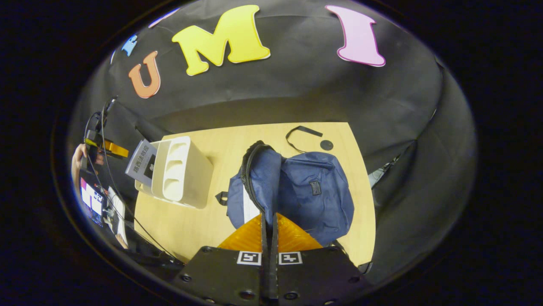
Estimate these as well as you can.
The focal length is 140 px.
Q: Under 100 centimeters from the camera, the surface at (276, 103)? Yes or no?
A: yes
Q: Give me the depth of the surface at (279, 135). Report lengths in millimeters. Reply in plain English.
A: The distance between the lens and the surface at (279, 135) is 584 millimeters.
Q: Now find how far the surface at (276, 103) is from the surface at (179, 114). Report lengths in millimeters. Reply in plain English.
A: The real-world distance between the surface at (179, 114) and the surface at (276, 103) is approximately 498 millimeters.
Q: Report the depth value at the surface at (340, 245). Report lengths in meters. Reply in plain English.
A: The distance between the lens and the surface at (340, 245) is 0.292 meters.
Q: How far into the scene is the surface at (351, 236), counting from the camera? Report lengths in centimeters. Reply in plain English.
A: The distance from the camera to the surface at (351, 236) is 30.2 centimeters.
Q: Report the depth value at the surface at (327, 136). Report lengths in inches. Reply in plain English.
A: The surface at (327, 136) has a depth from the camera of 21.5 inches.
